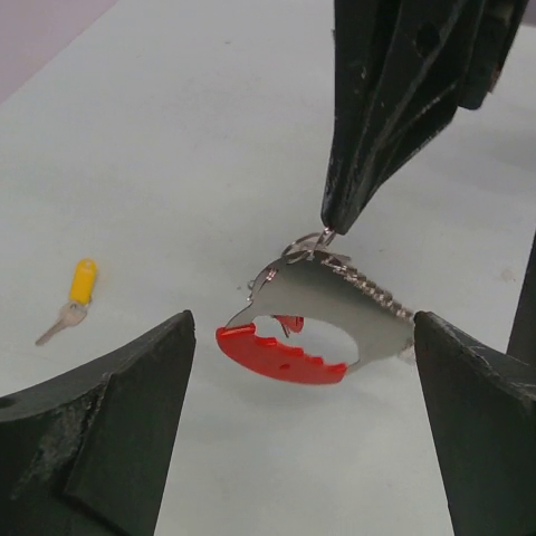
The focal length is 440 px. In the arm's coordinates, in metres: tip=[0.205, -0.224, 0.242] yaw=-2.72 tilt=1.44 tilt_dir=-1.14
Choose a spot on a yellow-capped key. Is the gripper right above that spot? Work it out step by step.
Yellow-capped key: at (86, 270)
Spot straight below the gripper: (330, 448)
Offset right in the image ≈ -0.233 m
Offset up in the image ≈ 0.164 m
Image right, in the arm's axes = (cos(yaw), sin(yaw)) = (cos(-2.72), sin(-2.72)) = (-0.912, -0.409)
Image up, in the arm's axes = (-sin(yaw), cos(yaw)) = (0.409, -0.912)
Move = offset right × image right + offset up × image up = -0.233 × (-0.912, -0.409) + 0.164 × (0.409, -0.912) = (0.280, -0.054) m
Goal = tip + move = (0.205, -0.224) + (0.280, -0.054) = (0.485, -0.278) m
Distance to move = √(0.280² + (-0.054)²) = 0.285 m
Lined up (within 0.02 m)? 0.285 ≥ 0.02, so no
